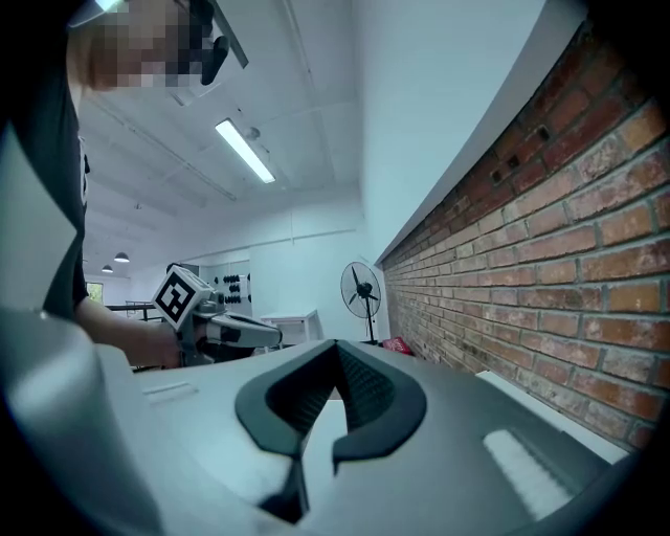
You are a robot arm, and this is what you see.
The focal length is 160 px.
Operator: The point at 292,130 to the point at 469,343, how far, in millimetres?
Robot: 2741
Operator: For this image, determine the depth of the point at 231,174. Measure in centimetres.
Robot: 252.0
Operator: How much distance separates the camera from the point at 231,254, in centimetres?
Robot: 357.8
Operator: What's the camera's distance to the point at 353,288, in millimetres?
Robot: 2250
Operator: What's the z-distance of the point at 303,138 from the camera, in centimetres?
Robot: 189.4
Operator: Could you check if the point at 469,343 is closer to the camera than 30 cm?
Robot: No.
